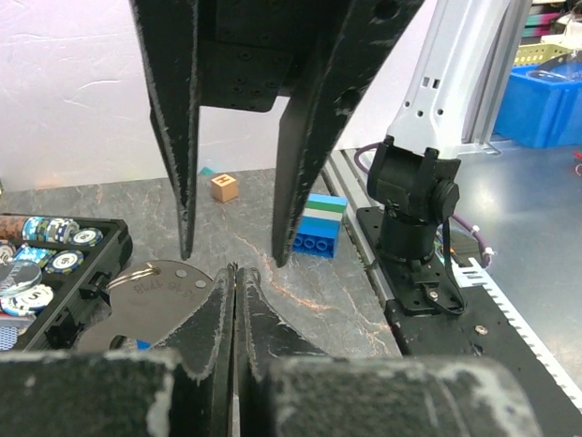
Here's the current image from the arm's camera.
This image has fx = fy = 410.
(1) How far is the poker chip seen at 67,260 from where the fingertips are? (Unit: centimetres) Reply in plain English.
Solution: The distance from the fingertips to the poker chip seen at 67,260 is 36.4 centimetres.
